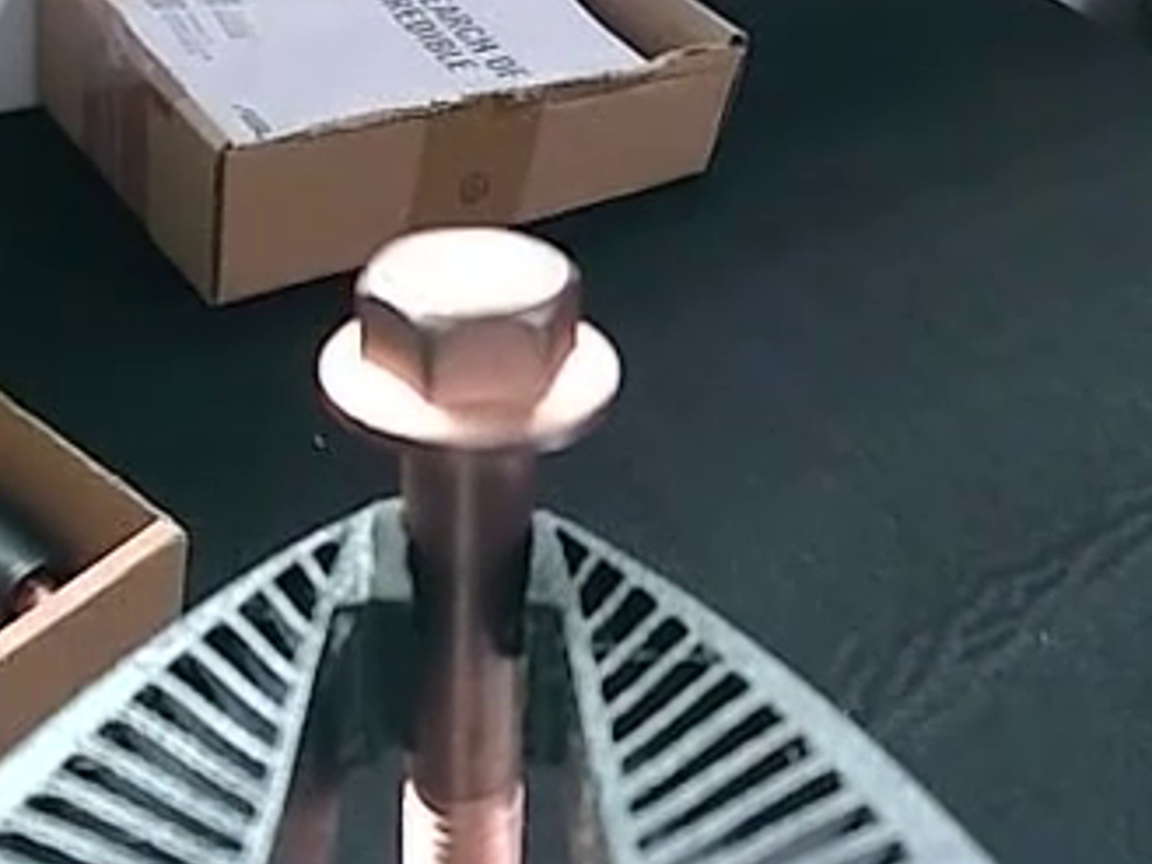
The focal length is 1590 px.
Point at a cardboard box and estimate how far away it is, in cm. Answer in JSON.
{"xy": [274, 215], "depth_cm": 52.6}
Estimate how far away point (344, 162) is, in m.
0.538
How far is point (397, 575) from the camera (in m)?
0.129
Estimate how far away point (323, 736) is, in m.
0.113
